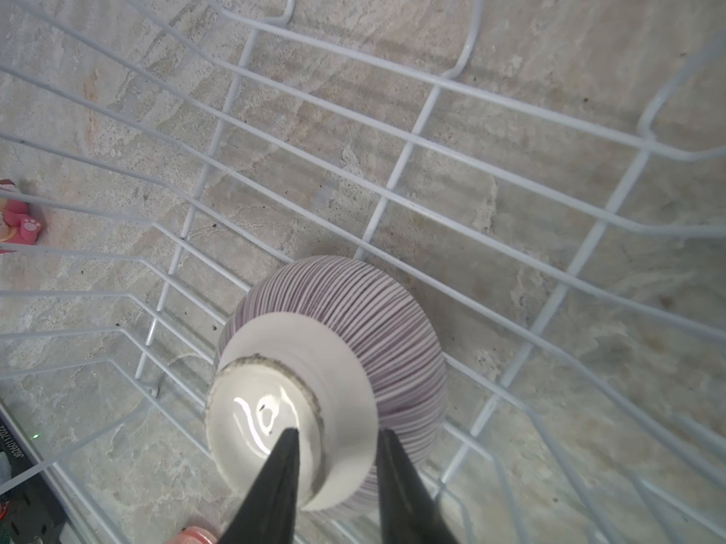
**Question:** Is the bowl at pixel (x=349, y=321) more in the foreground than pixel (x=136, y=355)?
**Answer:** Yes

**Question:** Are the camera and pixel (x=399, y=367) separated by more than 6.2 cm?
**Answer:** Yes

